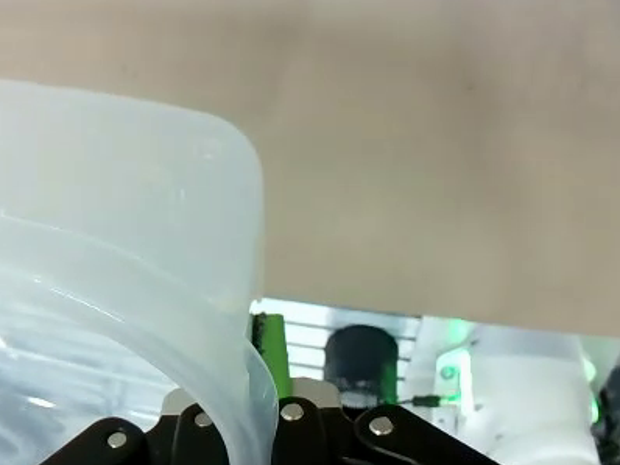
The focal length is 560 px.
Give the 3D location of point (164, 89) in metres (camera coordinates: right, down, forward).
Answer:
(-0.086, -0.085, 0.322)

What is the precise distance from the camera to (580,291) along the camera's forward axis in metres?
0.369

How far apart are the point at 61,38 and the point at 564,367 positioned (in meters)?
0.514

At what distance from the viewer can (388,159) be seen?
1.093 feet

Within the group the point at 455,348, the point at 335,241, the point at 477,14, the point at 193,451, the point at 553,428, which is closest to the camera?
the point at 193,451

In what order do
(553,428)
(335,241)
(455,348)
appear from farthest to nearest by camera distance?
1. (455,348)
2. (553,428)
3. (335,241)

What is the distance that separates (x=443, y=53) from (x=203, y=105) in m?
0.142

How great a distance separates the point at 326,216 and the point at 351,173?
0.033m

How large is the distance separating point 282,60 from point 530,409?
1.195 feet

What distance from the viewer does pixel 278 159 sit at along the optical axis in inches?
13.36

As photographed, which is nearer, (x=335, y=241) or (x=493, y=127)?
(x=493, y=127)

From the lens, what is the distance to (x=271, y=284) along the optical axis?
388 millimetres

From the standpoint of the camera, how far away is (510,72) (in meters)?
0.298

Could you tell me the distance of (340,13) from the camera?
0.954 ft

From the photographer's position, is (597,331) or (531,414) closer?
(597,331)

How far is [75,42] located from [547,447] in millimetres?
464

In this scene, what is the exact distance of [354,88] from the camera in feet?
1.024

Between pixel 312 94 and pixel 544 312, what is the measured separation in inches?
8.82

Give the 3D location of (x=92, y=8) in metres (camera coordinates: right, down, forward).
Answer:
(-0.125, -0.132, 0.297)

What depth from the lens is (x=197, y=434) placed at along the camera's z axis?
0.332 ft

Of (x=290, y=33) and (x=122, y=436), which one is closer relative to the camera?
(x=122, y=436)

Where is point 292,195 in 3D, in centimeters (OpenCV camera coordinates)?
(-1.1, -2.3, 35.2)

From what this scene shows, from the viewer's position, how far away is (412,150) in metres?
0.328
